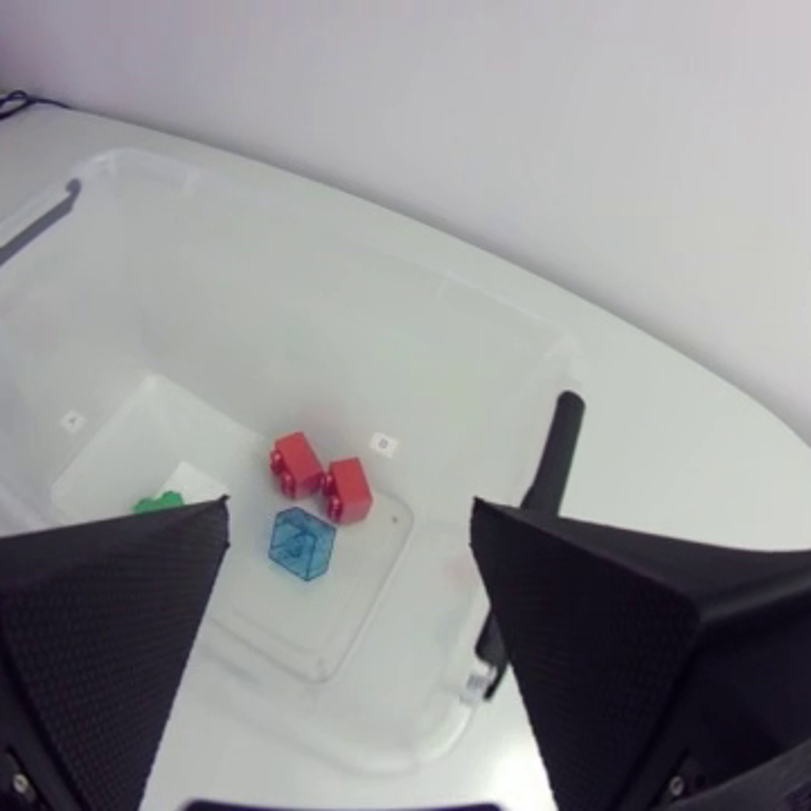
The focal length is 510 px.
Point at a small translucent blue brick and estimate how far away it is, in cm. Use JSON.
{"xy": [302, 537], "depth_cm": 28.2}
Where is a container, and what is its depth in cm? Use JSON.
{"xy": [167, 325], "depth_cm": 32.7}
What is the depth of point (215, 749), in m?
0.23
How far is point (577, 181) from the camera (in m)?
0.43
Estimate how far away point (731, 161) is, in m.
0.33
